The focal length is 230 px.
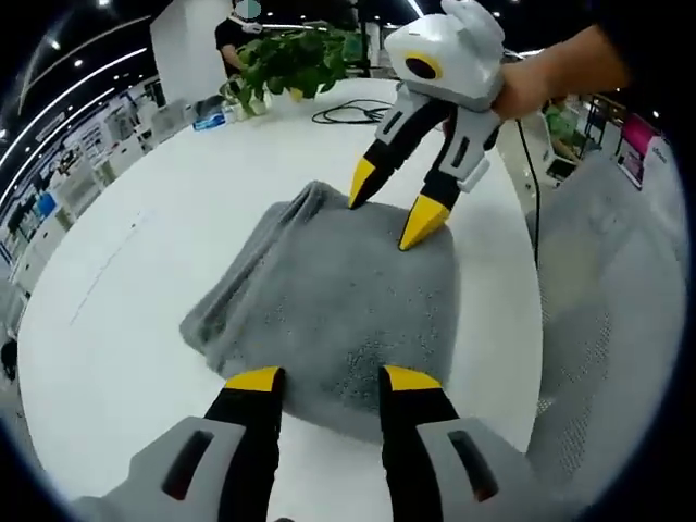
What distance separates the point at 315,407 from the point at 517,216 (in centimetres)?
33.2

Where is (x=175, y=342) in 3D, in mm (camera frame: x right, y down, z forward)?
(-156, 72, 167)

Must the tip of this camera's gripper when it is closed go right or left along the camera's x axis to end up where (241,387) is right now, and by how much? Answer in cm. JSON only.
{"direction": "left", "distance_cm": 4.3}

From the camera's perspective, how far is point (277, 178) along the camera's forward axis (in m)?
0.32

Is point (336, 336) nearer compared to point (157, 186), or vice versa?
point (336, 336)

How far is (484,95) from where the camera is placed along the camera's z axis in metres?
0.10

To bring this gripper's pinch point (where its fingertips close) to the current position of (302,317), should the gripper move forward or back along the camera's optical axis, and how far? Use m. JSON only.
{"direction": "forward", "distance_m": 0.030}

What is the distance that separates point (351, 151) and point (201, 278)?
309 mm

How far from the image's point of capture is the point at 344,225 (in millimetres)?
207

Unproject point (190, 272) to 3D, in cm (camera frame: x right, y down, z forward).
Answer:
(-16.7, 0.8, 21.7)

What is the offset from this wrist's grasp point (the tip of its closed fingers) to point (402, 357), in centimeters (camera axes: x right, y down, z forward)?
(4.1, 0.8, 1.1)

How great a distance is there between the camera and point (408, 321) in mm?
149

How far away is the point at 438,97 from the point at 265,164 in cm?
30.2

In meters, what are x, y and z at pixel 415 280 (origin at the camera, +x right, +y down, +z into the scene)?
(0.055, 0.011, 0.166)

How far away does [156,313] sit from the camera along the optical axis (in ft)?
0.61

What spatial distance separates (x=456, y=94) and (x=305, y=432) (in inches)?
10.44

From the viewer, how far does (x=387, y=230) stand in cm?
20.2

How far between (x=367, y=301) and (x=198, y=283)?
17.4 centimetres

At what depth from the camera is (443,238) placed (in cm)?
19.0

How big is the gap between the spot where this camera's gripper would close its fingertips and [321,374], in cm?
2.0

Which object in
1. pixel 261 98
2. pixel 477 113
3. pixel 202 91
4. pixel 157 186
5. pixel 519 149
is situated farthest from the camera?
pixel 519 149

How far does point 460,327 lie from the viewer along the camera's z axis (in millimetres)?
168

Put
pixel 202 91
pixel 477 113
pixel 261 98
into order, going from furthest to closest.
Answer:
pixel 202 91 > pixel 261 98 > pixel 477 113

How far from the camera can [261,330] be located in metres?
0.15

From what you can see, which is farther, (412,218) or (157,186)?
(157,186)

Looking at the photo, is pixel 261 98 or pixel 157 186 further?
pixel 261 98

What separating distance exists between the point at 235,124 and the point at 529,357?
0.86 m
